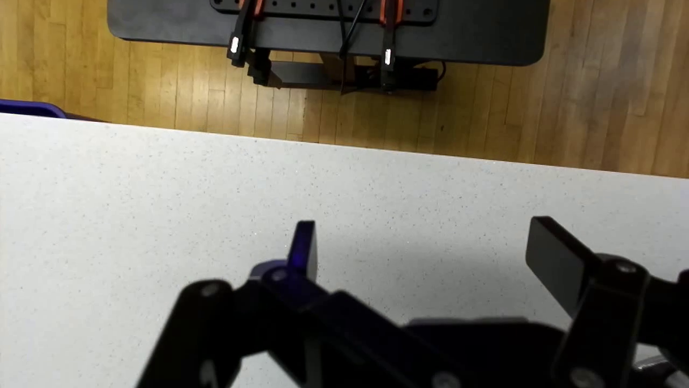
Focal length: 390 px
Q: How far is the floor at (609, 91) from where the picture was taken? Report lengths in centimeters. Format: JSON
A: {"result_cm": 136.2}
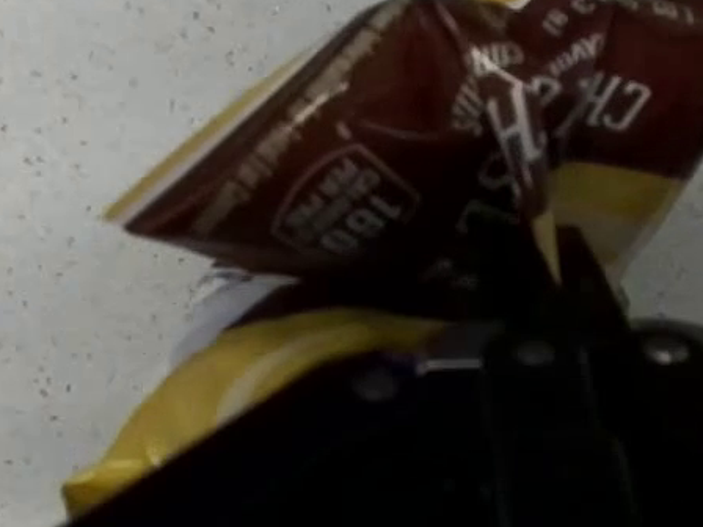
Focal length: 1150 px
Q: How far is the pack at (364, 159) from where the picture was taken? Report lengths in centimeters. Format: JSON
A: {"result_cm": 15.7}
